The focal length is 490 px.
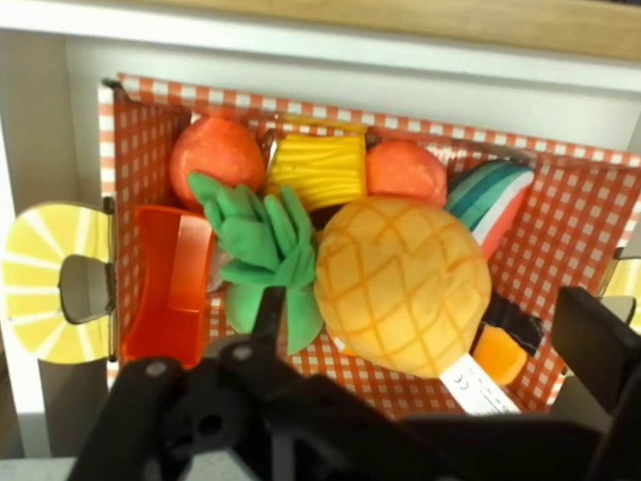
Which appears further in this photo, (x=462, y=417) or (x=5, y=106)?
(x=5, y=106)

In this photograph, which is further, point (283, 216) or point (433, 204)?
point (433, 204)

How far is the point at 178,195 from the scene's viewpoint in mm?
289

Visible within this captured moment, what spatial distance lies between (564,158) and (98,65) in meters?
0.260

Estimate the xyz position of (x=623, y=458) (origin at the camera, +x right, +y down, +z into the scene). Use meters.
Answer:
(0.046, 0.033, 0.074)

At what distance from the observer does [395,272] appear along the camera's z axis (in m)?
0.242

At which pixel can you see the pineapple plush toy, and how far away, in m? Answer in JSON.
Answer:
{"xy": [400, 261], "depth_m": 0.244}

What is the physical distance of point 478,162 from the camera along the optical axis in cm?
31.8

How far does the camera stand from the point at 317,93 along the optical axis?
304 mm

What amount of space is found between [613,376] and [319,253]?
0.155m

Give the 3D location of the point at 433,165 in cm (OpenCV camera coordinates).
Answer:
(6.3, -4.2, 27.9)

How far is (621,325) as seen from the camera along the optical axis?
12.8 cm

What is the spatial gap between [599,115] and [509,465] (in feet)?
1.059

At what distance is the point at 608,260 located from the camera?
26.3cm

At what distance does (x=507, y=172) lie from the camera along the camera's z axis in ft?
0.972

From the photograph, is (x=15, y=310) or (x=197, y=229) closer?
(x=15, y=310)

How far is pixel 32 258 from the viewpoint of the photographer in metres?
0.217

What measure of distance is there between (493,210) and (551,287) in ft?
0.194
